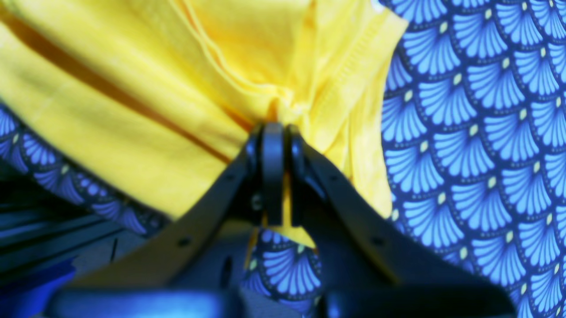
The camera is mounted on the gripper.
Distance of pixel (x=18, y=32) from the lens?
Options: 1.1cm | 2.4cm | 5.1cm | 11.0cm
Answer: 11.0cm
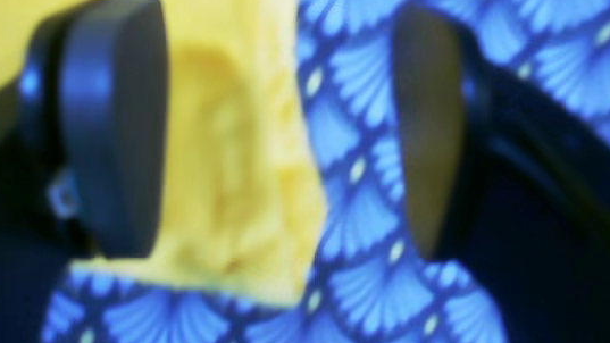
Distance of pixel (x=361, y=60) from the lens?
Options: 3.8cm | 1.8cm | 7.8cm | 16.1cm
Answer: 16.1cm
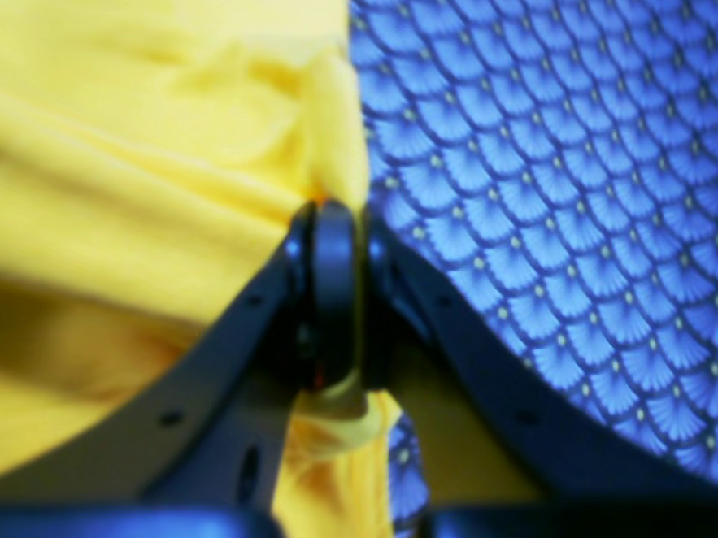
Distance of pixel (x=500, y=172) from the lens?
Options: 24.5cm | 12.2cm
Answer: 24.5cm
